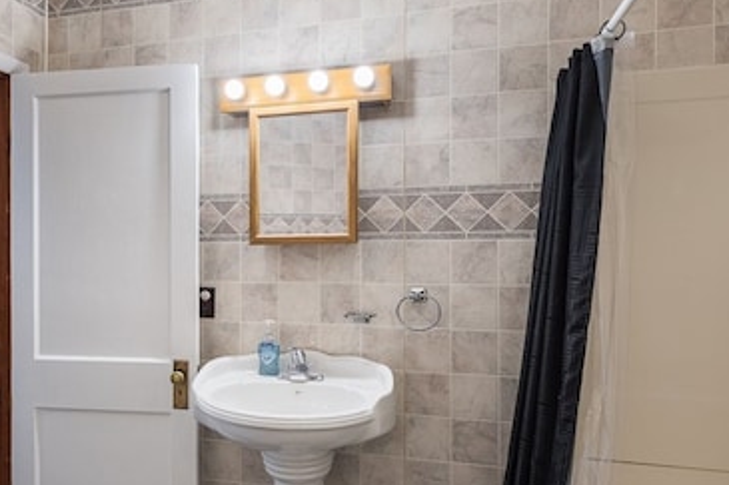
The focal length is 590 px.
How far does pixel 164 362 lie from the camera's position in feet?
6.66

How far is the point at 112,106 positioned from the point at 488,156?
134 cm

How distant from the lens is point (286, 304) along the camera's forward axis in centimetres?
211

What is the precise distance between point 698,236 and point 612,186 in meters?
0.53

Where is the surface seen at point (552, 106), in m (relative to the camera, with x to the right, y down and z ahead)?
(0.58, -0.44, 2.03)

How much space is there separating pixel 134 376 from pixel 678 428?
1.76 meters

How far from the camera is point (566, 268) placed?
1656 mm

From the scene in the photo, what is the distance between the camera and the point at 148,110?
2.04 metres

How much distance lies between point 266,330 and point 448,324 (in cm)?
63

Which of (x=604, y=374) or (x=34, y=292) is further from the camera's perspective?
(x=34, y=292)

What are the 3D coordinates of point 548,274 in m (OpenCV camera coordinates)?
(0.49, 0.09, 1.72)

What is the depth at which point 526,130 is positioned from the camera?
2.04 meters

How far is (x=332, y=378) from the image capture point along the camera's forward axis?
2.05 m

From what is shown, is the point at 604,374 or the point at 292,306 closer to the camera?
the point at 604,374

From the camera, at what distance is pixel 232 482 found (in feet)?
7.02

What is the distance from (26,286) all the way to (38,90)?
0.74 m

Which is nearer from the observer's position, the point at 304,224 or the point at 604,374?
the point at 604,374

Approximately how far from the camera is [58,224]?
2.05 meters

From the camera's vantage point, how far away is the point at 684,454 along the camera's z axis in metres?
1.94

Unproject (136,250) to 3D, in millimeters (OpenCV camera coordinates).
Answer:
(-836, 29, 2041)

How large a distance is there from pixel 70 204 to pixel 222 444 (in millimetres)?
1065
